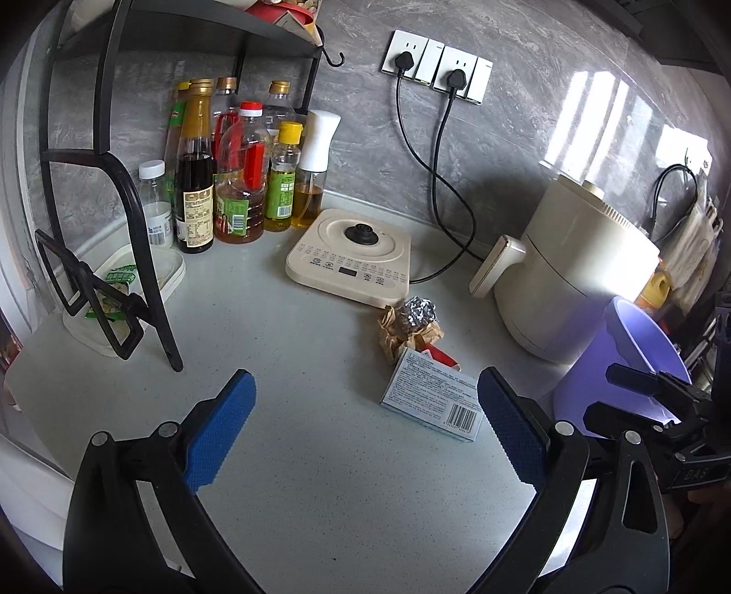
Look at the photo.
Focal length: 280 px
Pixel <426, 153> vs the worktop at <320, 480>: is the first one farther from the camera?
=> yes
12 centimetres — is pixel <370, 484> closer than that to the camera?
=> no
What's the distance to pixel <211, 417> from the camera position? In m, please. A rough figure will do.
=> Roughly 0.07 metres from the viewpoint.
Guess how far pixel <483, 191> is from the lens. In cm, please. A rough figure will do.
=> I'd say 47 centimetres.
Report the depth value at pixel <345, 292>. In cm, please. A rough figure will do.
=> 35 centimetres, roughly.
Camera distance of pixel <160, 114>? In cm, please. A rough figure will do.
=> It's roughly 27 centimetres from the lens.
